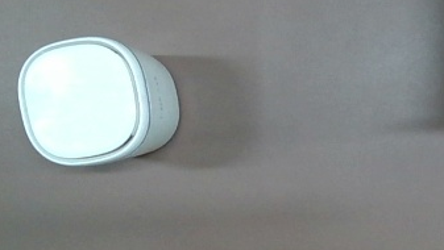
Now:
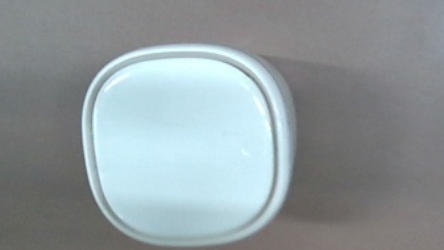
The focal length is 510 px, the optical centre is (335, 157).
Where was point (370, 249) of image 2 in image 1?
[246, 186]
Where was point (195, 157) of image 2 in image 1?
[88, 106]
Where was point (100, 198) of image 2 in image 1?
[33, 138]
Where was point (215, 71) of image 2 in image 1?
[94, 51]
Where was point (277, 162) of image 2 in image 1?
[137, 102]
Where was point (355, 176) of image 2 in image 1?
[227, 133]
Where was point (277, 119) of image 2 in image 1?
[133, 74]
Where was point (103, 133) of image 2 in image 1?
[31, 97]
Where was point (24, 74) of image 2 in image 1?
out of view
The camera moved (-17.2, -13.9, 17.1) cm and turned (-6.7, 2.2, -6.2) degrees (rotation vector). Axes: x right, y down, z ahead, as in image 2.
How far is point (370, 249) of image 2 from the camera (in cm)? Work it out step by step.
In image 1: (246, 186)
Lens distortion: small
With the camera's turn undone = (246, 186) rotated by (6.7, -2.2, 6.2) degrees = (226, 115)
Disparity in x = 226 - 370 = -144 px
Pixels from centre = 226 - 335 = -109 px
Depth = (focal length · move right - pixels from centre · move ahead) / disparity = (510 · (-17.2) - (-109) · 17.1) / (-144) = (-8772 - (-1863.9)) / (-144) = -6908.1 / (-144) = 48.0 cm
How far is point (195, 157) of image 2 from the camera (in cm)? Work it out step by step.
In image 1: (88, 106)
Lens distortion: small
With the camera's turn undone = (88, 106) rotated by (6.7, -2.2, 6.2) degrees = (68, 14)
Disparity in y = 14 - 157 = -143 px
Pixels from centre = 14 - 157 = -143 px
Depth = (focal length · move down - pixels from centre · move ahead) / disparity = (510 · (-13.9) - (-143) · 17.1) / (-143) = (-7089 - (-2445.3)) / (-143) = -4643.7 / (-143) = 32.5 cm
